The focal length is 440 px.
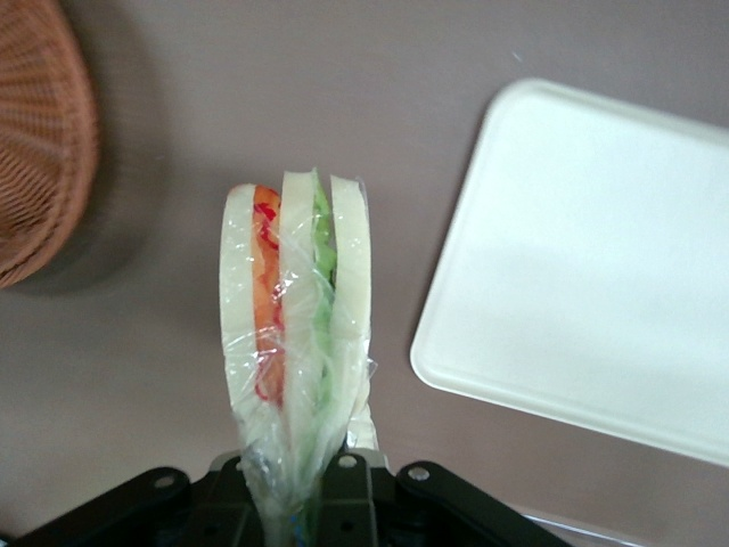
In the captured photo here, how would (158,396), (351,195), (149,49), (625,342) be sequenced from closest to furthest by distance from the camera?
(351,195)
(149,49)
(625,342)
(158,396)

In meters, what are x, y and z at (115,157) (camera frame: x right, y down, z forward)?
(-0.214, -0.103, 0.373)

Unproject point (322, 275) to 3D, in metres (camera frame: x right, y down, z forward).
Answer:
(-0.014, -0.001, 0.137)

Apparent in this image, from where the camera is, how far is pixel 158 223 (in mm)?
389

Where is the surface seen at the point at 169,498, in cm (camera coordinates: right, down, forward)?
(-4.5, 5.0, 10.0)

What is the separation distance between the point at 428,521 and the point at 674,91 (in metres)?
0.38

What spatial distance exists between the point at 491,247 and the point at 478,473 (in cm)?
23.6

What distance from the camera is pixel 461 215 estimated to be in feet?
1.22

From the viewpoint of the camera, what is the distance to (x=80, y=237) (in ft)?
1.30

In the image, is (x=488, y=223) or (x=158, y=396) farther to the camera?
(x=158, y=396)

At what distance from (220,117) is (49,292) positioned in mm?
238

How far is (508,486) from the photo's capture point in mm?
452

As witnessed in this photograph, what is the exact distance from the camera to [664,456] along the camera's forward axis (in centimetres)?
43.1

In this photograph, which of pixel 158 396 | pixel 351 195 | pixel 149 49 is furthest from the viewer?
pixel 158 396

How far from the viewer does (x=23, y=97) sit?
0.35 metres

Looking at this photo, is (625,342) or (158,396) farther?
(158,396)

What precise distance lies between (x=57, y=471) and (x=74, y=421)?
72 millimetres

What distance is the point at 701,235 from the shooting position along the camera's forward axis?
0.36 meters

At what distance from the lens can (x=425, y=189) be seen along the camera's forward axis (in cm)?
36.9

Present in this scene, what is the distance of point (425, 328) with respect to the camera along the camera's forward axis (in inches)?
15.92

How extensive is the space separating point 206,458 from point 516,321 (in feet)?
1.13

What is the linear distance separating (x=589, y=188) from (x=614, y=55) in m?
0.10
